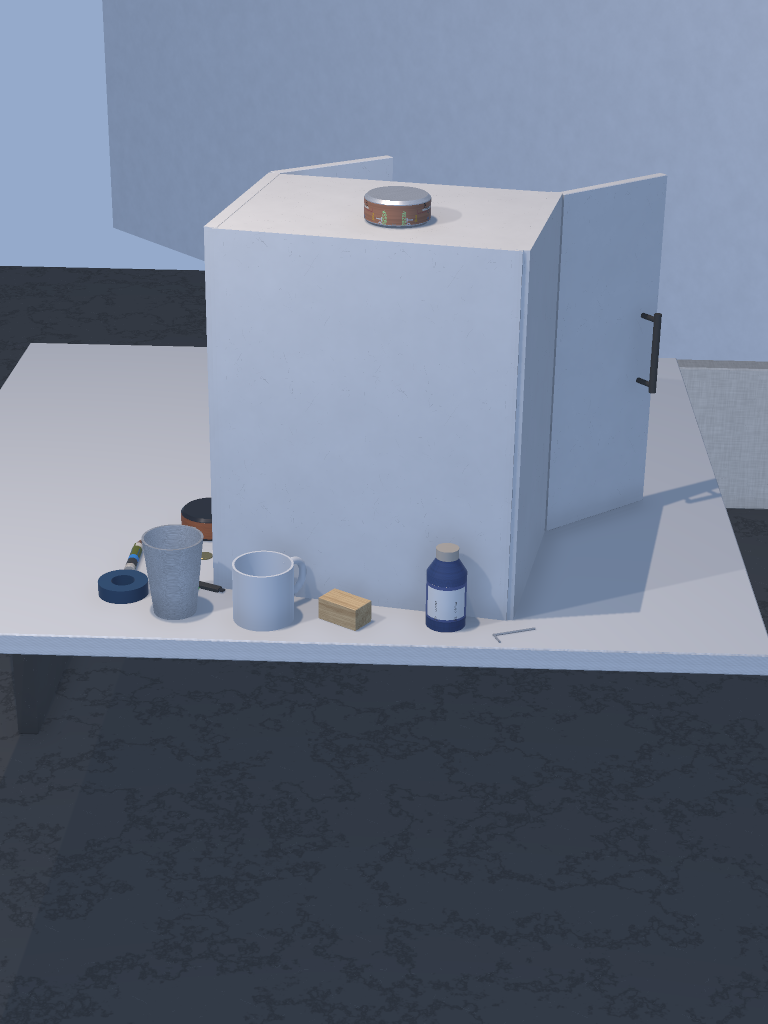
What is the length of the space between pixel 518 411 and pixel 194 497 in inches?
26.20

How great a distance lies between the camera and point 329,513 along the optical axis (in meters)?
2.421

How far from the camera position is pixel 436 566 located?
2.370 meters

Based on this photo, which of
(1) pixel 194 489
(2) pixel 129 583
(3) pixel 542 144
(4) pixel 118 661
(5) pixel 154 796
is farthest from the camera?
(3) pixel 542 144

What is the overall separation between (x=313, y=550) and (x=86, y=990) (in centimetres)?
109.6

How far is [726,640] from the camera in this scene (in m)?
2.383

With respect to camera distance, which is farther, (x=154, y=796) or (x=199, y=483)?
(x=154, y=796)

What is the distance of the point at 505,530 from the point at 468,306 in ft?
0.991

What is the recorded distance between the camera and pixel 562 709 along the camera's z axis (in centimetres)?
400.7

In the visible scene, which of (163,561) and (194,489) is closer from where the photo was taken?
(163,561)

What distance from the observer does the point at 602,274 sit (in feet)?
8.445

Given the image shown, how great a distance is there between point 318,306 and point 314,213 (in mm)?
141

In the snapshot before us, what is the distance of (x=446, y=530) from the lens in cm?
239.3

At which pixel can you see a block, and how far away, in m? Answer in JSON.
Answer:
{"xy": [344, 609], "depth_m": 2.392}

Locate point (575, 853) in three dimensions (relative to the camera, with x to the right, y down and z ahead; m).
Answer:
(0.365, 0.651, 3.510)

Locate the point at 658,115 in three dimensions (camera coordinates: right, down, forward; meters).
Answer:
(0.781, -1.128, 5.235)

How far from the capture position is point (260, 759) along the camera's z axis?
3804mm

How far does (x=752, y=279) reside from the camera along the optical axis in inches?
202.24
